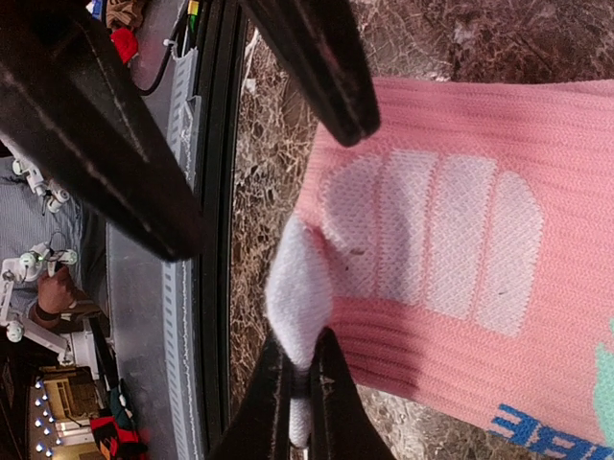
deeper of the spot at (x=551, y=180) and the spot at (x=359, y=308): the spot at (x=359, y=308)
which farther the spot at (x=429, y=97) or the spot at (x=222, y=145): the spot at (x=222, y=145)
the spot at (x=521, y=29) distance from lens: 7 cm
distance between the spot at (x=222, y=145) and the spot at (x=521, y=29): 18 cm
the spot at (x=177, y=372) depth: 27 cm
the spot at (x=518, y=216) distance to camera: 7 cm
